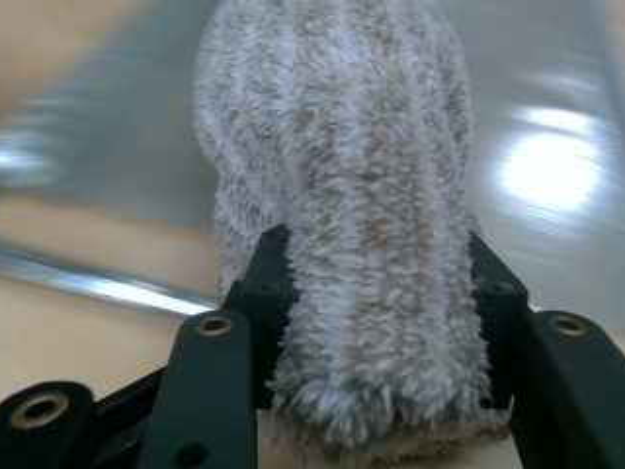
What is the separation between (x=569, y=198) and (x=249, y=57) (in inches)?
5.65

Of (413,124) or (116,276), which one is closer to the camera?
(413,124)

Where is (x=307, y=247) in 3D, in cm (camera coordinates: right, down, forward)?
(-0.1, 0.2, 7.9)

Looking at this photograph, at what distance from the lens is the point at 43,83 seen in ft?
0.676

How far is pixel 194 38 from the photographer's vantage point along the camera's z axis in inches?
9.09

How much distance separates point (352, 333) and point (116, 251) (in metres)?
0.109

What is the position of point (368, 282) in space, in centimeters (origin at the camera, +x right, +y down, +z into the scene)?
(1.0, 0.8, 7.3)

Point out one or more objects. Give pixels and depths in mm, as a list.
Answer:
- fluffy beige-and-white duster (348, 126): 87 mm

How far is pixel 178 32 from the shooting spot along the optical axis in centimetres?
23.3

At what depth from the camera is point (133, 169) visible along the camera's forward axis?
173 millimetres

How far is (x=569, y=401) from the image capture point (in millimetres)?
54

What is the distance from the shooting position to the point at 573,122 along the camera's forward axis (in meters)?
0.205

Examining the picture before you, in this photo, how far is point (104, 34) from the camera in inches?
9.03

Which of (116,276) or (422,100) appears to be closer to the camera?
(422,100)

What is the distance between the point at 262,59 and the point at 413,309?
7.4cm

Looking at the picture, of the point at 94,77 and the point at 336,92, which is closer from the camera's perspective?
the point at 336,92

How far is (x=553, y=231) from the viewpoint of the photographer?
0.163 metres
